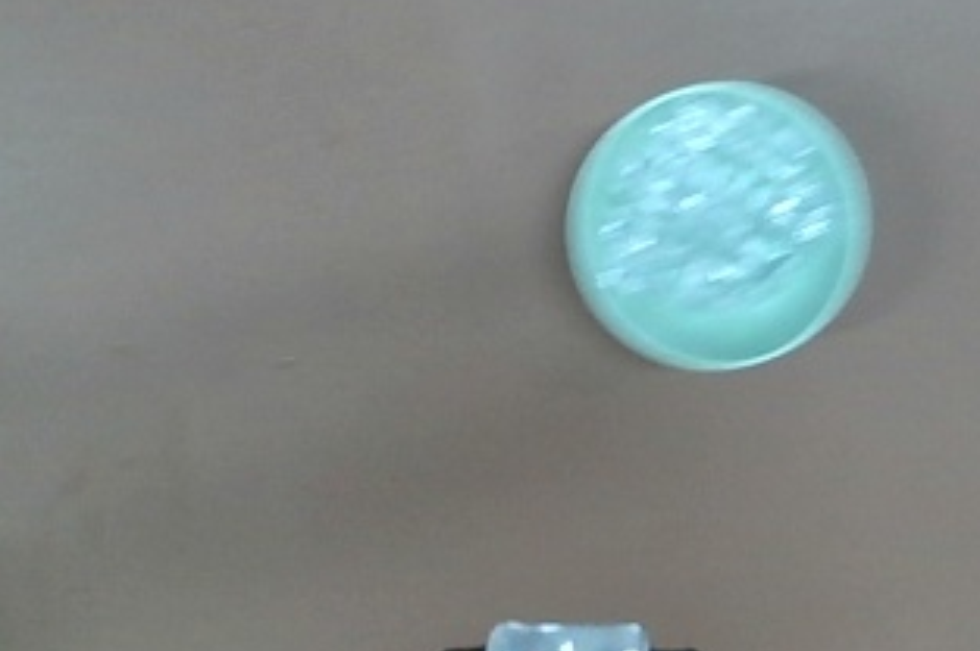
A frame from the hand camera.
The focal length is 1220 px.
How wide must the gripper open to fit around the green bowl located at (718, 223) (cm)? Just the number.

14.3

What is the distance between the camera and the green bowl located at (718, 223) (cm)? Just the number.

59.4

